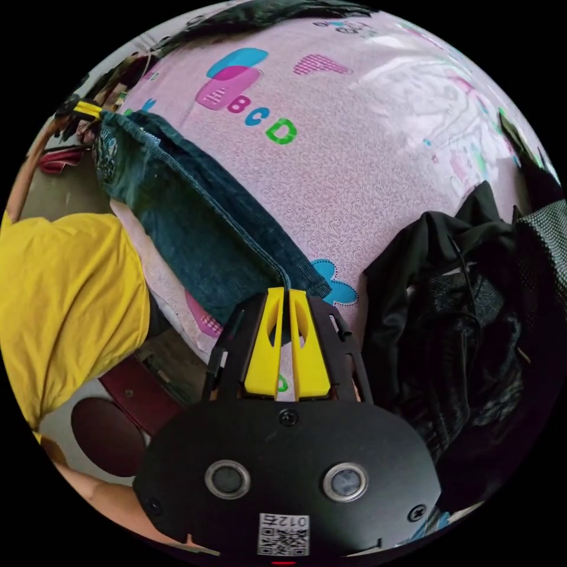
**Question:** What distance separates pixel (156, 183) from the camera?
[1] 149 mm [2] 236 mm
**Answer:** [2]

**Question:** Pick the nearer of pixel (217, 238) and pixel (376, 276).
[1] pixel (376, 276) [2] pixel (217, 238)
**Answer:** [1]

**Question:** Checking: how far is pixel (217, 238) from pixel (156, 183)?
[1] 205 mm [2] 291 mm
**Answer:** [1]

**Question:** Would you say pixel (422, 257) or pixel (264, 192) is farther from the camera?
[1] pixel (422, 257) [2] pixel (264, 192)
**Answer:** [2]

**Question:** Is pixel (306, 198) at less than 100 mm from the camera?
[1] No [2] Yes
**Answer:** [1]

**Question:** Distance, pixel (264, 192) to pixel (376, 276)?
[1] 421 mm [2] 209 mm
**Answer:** [2]

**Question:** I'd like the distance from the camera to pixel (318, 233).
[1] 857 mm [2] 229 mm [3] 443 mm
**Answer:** [2]

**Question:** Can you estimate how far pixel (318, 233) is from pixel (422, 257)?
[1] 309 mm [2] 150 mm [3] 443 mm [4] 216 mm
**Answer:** [2]

